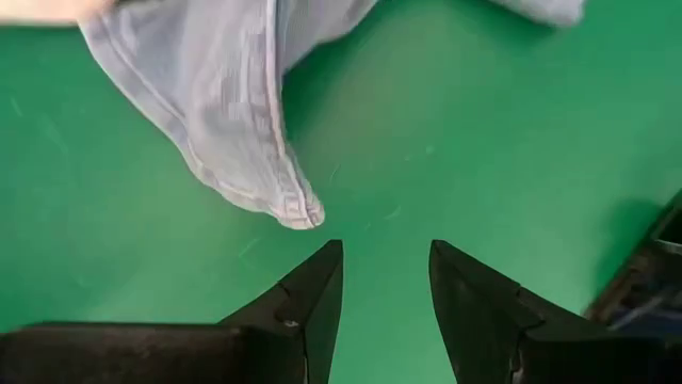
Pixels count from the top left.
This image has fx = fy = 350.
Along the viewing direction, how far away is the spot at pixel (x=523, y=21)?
26.7 cm
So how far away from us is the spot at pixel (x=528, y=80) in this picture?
26.8 cm
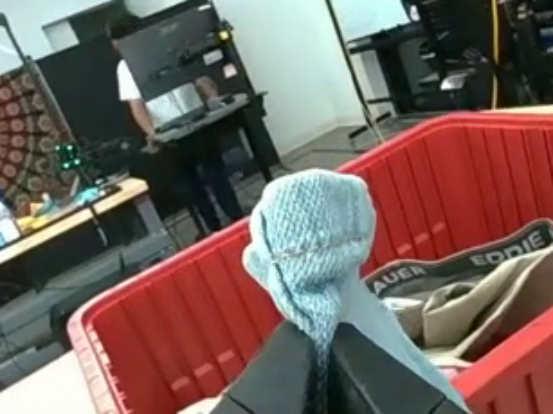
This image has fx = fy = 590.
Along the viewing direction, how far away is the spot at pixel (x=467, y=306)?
52.5 cm
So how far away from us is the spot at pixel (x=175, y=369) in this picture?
67.8 cm
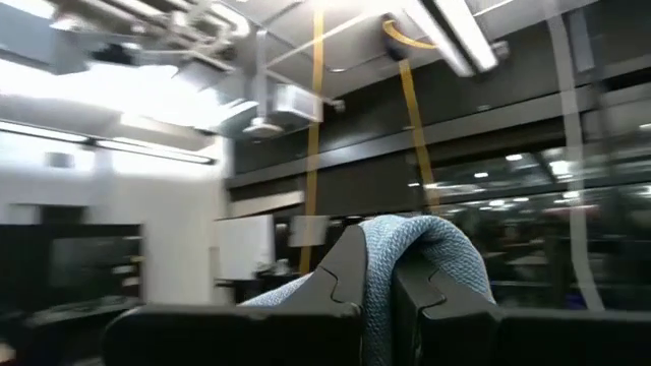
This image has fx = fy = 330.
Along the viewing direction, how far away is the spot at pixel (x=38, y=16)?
183.6 cm
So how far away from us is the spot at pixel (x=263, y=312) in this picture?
3.5 cm
